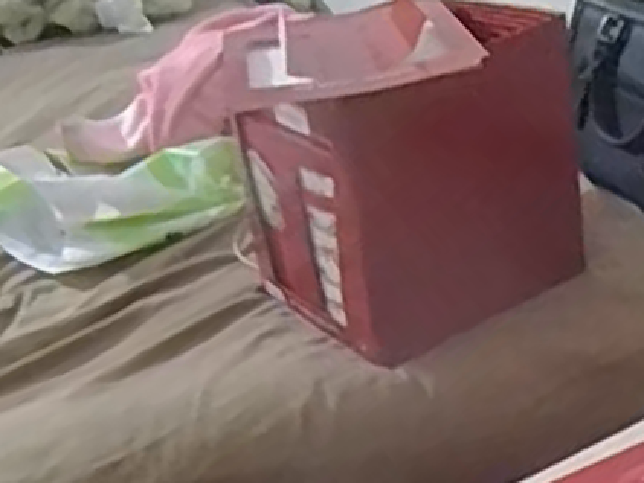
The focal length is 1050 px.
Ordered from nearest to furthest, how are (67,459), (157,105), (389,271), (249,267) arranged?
(67,459)
(389,271)
(249,267)
(157,105)

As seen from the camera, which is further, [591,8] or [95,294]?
[591,8]

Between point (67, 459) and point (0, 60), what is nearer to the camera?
point (67, 459)

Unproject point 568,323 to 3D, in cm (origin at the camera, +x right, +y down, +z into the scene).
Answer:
(20.4, 6.8, 88.6)

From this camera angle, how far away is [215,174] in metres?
1.150

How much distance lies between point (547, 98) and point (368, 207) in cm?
17.4

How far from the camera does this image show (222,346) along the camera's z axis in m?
0.909

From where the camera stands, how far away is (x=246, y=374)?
0.847 meters

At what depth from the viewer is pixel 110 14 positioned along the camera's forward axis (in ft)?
5.850

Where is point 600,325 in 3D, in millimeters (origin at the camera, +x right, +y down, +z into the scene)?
(231, 69, 888)

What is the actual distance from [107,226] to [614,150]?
53.4 cm

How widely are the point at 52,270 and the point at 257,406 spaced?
37.3 cm

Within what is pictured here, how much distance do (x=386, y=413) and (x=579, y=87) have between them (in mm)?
485

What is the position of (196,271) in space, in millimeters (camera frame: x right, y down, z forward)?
(-127, 31, 1054)

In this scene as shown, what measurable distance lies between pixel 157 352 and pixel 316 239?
17.2 centimetres

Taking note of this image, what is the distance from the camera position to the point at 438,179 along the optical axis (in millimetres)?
899

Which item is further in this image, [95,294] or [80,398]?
[95,294]

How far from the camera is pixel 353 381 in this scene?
82.9 cm

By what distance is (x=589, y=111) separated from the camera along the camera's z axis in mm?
1129

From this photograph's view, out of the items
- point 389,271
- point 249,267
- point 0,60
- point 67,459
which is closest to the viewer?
point 67,459

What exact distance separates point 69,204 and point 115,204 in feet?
0.161

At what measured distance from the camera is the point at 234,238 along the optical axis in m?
1.103

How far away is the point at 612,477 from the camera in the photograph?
556mm
